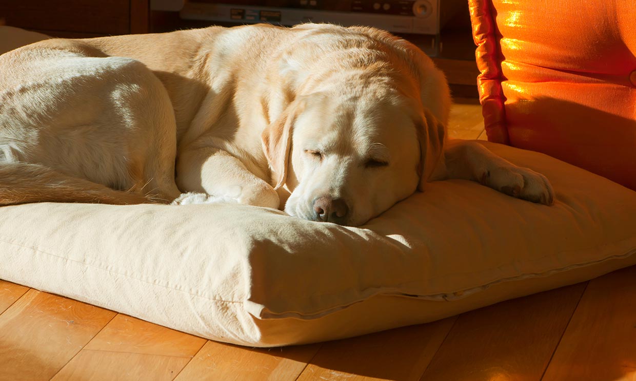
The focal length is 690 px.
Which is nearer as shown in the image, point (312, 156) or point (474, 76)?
point (312, 156)

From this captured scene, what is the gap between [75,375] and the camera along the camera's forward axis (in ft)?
5.62

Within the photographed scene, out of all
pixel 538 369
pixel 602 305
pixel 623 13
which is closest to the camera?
pixel 538 369

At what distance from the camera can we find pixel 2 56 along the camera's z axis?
278 centimetres

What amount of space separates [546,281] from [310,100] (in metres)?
0.96

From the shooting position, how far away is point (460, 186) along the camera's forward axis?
7.88ft

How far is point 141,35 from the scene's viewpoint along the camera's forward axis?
3061mm

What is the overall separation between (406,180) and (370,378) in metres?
0.78

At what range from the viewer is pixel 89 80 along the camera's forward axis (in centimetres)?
261

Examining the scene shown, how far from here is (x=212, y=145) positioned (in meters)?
2.74

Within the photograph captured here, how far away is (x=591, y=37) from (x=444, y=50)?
2.23 metres

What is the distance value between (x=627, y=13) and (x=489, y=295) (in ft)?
4.03

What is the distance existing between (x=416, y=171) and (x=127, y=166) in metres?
1.10

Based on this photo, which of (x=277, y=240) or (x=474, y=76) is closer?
(x=277, y=240)

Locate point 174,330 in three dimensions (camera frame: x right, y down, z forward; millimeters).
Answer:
(-403, 393, 1932)

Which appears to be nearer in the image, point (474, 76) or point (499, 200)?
point (499, 200)

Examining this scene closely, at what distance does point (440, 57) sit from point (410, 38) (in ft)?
1.27

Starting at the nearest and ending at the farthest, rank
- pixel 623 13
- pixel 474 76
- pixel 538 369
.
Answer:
1. pixel 538 369
2. pixel 623 13
3. pixel 474 76

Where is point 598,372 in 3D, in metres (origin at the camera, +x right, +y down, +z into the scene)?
(0.72, 0.47, 1.77)

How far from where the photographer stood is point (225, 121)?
110 inches

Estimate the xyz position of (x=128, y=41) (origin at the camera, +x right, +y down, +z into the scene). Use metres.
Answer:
(-0.83, -0.66, 3.03)

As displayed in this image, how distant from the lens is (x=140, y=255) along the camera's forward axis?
75.0 inches

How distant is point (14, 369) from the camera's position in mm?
1728
